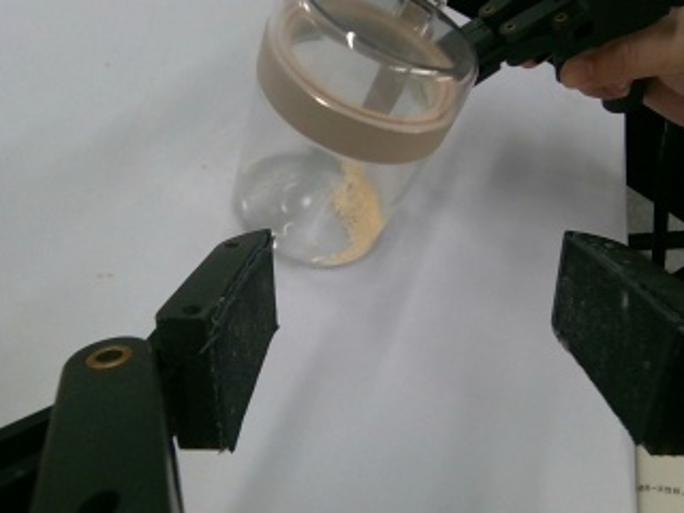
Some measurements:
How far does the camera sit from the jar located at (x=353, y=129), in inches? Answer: 6.1in.
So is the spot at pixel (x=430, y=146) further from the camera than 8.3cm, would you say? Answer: Yes.
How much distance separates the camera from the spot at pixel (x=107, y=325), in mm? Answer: 184mm.
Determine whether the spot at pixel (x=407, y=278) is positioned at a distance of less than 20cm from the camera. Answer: No.
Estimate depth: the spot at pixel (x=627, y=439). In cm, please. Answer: 22.8cm.
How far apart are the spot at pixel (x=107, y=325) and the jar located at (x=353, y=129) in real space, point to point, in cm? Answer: 12.1cm.
